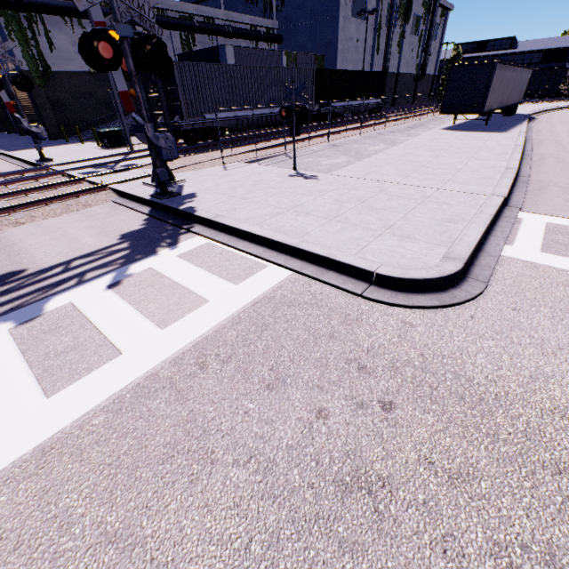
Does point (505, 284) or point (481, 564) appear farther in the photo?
point (505, 284)

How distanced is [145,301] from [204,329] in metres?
1.33

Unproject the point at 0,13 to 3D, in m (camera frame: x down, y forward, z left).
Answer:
(-19.40, 20.39, 20.36)

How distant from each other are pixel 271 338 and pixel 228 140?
18.2 m

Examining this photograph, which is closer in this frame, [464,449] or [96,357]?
[464,449]

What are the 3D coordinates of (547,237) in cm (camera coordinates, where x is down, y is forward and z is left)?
(-97, 593, -547)

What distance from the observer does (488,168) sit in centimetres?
998

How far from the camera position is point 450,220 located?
6.25 meters

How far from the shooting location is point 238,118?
59.5ft

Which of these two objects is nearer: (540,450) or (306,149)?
(540,450)

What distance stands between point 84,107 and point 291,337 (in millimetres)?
33503

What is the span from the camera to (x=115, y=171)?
470 inches

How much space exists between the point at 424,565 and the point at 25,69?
3475cm

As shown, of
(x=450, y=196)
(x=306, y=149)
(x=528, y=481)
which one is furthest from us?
(x=306, y=149)

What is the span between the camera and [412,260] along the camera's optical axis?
485 centimetres

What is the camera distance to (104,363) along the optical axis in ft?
11.6

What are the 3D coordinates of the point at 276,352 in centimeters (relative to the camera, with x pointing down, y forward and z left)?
(86, 358, 11)

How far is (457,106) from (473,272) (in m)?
20.3

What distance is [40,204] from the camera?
8.75m

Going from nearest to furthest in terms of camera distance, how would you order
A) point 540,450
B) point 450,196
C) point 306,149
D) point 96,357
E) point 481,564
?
point 481,564
point 540,450
point 96,357
point 450,196
point 306,149

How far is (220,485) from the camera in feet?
7.77

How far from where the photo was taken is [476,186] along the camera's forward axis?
825cm

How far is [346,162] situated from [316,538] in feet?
46.7
